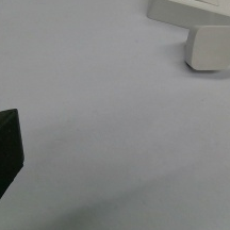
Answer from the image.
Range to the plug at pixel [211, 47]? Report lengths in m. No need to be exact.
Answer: 0.19m
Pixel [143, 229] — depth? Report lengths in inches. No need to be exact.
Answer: 5in
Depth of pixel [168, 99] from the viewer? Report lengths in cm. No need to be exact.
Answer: 18cm
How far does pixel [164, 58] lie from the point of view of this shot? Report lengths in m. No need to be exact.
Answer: 0.20m
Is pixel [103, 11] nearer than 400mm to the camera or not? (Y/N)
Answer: Y
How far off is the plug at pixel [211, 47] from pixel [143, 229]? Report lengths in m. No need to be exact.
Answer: 0.15m
